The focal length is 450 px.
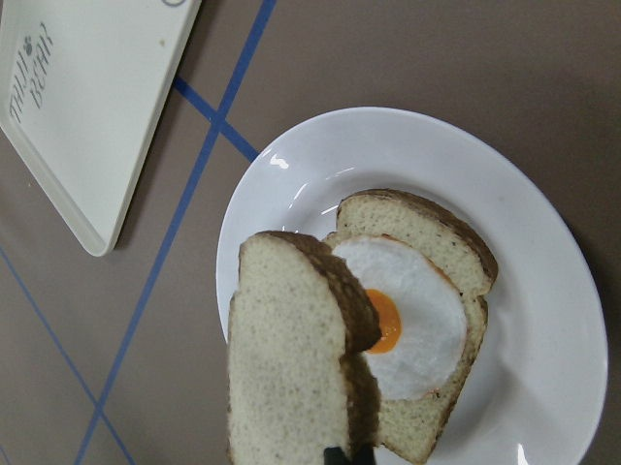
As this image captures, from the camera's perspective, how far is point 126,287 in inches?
17.43

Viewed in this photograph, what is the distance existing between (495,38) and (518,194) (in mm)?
80

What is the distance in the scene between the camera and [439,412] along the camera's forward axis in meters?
0.23

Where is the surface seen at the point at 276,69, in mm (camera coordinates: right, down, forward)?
(-23, -105, 290)

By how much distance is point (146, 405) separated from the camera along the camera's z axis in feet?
1.50

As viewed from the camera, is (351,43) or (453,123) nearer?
(453,123)

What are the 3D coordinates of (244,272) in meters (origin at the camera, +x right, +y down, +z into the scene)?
(-0.027, 0.016, 0.177)

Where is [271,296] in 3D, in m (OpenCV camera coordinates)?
(-0.015, 0.024, 0.163)

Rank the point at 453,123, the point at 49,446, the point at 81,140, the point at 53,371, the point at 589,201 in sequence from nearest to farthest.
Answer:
1. the point at 589,201
2. the point at 453,123
3. the point at 81,140
4. the point at 53,371
5. the point at 49,446

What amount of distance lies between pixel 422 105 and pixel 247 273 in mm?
133

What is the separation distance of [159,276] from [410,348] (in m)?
0.26

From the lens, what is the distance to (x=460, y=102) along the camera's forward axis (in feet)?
0.74

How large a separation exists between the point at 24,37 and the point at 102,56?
0.497 ft

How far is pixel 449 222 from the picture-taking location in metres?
0.22

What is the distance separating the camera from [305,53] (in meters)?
0.28

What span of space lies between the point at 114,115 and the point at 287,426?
0.35 metres

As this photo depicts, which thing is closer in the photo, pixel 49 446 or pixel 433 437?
pixel 433 437

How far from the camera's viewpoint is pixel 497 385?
227mm

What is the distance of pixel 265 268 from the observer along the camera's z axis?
16.7cm

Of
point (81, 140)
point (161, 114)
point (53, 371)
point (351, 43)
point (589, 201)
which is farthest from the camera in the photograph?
point (53, 371)

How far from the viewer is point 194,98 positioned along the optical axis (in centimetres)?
34.1

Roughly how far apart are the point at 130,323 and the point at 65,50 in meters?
0.27

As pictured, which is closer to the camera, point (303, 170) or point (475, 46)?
point (475, 46)
